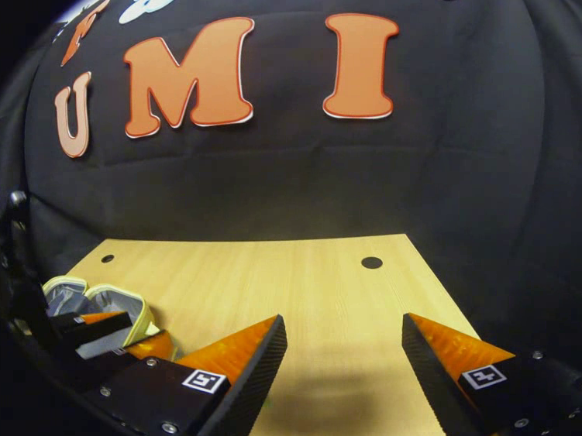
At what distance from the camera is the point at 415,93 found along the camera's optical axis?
0.448 m

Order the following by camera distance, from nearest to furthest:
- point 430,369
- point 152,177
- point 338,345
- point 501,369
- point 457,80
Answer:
1. point 501,369
2. point 430,369
3. point 338,345
4. point 457,80
5. point 152,177

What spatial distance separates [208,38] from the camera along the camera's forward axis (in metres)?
0.398

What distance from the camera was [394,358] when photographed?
304mm

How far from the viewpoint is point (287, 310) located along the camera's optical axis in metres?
0.447

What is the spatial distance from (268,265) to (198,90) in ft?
1.622

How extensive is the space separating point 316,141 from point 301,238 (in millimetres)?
303

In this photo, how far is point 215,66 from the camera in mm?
439

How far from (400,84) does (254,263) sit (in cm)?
59.2

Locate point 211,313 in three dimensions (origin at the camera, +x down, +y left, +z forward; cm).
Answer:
(21.5, 16.8, 45.4)

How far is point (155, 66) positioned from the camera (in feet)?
1.415

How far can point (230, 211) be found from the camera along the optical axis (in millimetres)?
647

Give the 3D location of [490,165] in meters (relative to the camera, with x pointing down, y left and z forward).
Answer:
(-0.163, -0.535, 0.503)

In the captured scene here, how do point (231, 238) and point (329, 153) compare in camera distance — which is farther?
point (231, 238)

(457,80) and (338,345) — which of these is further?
(457,80)

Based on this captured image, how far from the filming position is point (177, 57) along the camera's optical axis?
422 millimetres

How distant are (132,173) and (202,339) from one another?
52.2cm

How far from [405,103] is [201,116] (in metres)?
0.469

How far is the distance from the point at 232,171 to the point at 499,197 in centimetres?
74.4

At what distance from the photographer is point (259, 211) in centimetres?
64.3

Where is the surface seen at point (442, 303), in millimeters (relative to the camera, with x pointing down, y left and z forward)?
(195, -287, 394)

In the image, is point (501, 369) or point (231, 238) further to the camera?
point (231, 238)

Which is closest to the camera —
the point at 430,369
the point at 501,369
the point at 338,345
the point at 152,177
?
the point at 501,369
